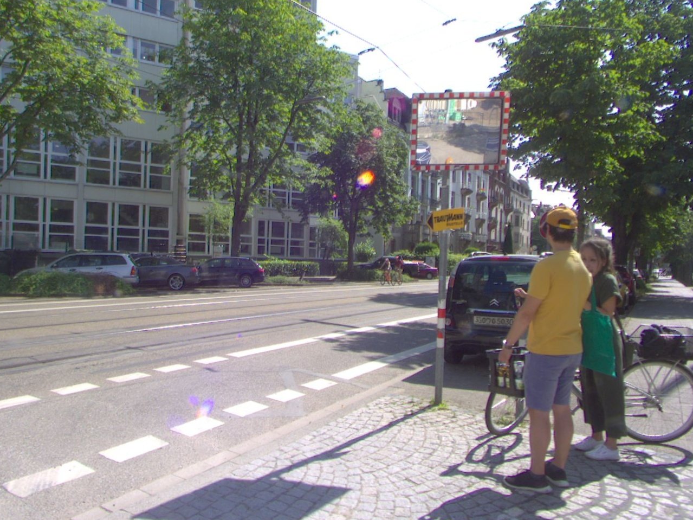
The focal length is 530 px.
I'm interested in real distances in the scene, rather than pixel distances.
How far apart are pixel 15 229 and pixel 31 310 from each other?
18001mm

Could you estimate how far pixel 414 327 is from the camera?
12.6 meters

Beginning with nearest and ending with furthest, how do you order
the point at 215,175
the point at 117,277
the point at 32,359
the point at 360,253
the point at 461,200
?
the point at 32,359, the point at 117,277, the point at 215,175, the point at 360,253, the point at 461,200

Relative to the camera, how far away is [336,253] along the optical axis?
4615 cm

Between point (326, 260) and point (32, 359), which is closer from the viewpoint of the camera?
point (32, 359)

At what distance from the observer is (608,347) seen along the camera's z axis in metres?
3.65

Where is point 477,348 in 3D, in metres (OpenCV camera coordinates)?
(1.78, 1.18, 7.63)

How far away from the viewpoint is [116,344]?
817cm

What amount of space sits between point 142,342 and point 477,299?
538cm

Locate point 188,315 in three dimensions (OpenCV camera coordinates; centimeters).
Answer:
(-378, 129, 1234)

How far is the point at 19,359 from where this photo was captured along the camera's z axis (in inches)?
259

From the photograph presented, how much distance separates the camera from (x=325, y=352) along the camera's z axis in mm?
8536

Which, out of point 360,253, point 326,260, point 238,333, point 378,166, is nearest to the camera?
point 238,333

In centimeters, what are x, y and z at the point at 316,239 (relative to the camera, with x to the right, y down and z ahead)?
(-267, -167, 4644)

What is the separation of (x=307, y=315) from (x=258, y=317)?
1.40m

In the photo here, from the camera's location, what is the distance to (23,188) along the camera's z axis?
2690 cm

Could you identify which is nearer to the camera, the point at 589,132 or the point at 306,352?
the point at 306,352

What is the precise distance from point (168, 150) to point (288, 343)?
2212cm

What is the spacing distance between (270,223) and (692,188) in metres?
27.1

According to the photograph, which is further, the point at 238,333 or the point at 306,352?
the point at 238,333

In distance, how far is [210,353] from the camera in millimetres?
7833

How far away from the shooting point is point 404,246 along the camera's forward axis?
60994 mm

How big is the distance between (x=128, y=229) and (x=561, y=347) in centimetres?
3038
